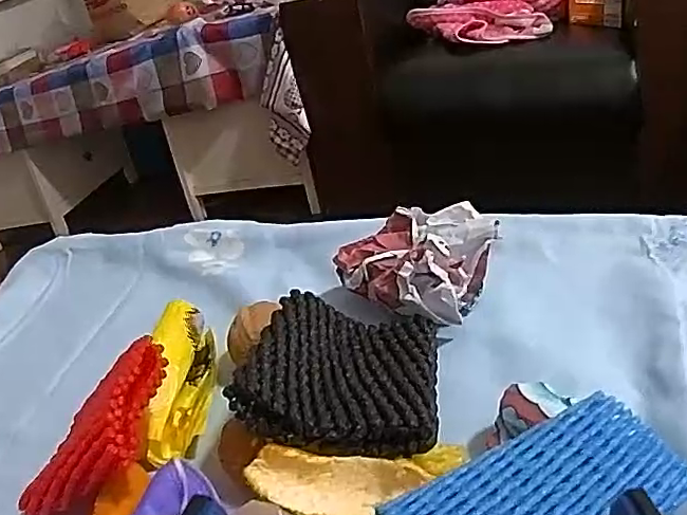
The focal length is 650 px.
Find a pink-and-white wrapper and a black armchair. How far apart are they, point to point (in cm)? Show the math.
Pink-and-white wrapper: at (425, 263), depth ≈ 30.0 cm
Black armchair: at (577, 115), depth ≈ 120.8 cm
Difference in the image plane ≈ 50.1 cm
Depth difference = 120.8 - 30.0 = 90.8 cm
Distance = sqrt(difference in the image plane^2 + depth difference^2) = sqrt(50.1^2 + 90.8^2) = 103.7 cm
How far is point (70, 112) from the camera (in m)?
1.458
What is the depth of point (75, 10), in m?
2.023
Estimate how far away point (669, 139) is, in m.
1.213
